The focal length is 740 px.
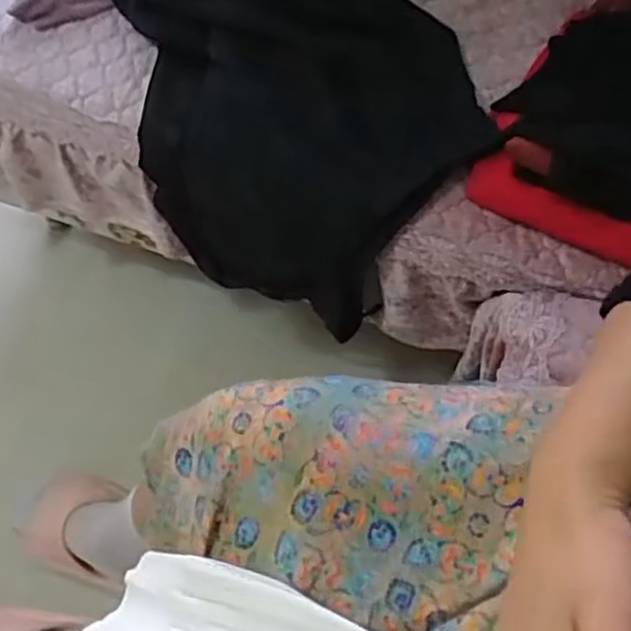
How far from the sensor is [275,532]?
461 mm

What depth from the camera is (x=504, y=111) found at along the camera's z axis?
27.59 inches

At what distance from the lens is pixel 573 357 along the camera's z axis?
0.59 m

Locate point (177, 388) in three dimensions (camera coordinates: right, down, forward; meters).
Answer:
(-0.206, 0.106, 1.136)

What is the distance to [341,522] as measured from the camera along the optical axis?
0.46 meters

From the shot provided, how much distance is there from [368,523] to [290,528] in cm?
4.7

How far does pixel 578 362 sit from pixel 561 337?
25 millimetres

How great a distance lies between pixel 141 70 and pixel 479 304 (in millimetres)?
482

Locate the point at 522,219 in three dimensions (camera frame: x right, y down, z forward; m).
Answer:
(0.190, -0.089, 0.674)

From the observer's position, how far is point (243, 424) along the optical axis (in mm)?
477

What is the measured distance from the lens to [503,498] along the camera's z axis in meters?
0.45

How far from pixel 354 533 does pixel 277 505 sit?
48 mm

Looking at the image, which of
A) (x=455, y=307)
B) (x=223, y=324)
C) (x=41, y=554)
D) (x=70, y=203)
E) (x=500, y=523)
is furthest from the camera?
(x=223, y=324)

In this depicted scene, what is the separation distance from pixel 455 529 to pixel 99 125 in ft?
2.00

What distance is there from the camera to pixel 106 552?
0.86 metres

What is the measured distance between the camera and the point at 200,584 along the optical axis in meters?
0.46

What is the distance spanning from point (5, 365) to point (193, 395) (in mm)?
290

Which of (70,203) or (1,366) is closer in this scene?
(70,203)

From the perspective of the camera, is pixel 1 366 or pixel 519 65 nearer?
pixel 519 65

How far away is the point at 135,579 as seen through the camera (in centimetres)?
49.5

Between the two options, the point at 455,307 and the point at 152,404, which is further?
the point at 152,404

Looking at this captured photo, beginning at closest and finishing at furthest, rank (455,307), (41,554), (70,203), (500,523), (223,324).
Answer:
(500,523) < (455,307) < (41,554) < (70,203) < (223,324)

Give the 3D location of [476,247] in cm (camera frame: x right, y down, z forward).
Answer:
(14.8, -6.3, 67.9)
